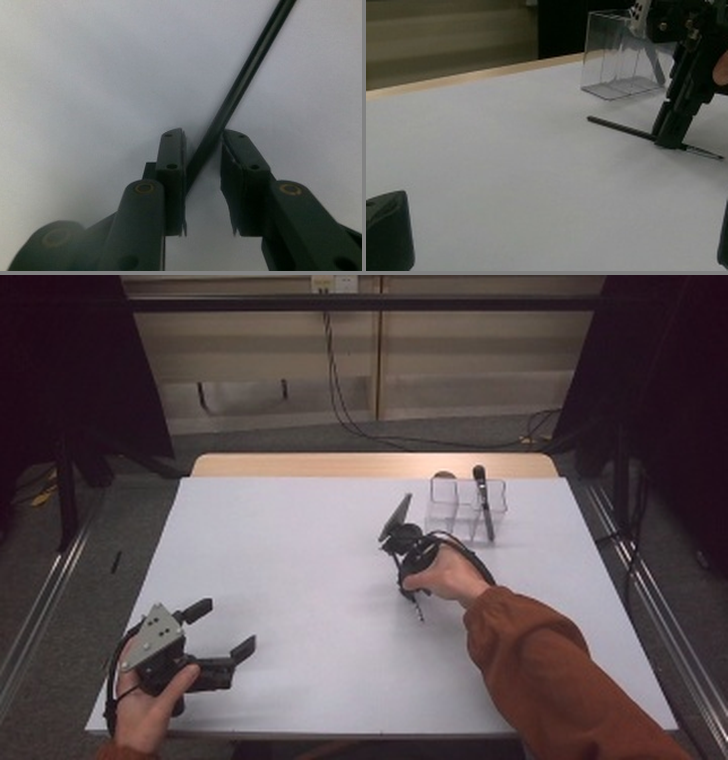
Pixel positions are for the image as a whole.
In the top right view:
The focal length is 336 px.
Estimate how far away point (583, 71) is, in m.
0.460
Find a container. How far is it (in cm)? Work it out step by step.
Pixel: (622, 62)
Endpoints: (583, 56), (657, 56)
Size in pixels = 657 − 583 = 74 px
Physical size ≈ 10.0 cm
Distance = focal length × physical size / size in pixels = 336 × 10.0 / 74 = 45.4 cm
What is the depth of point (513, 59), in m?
1.831
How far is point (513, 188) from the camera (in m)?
0.275
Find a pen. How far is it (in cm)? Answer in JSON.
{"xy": [622, 126], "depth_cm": 37.3}
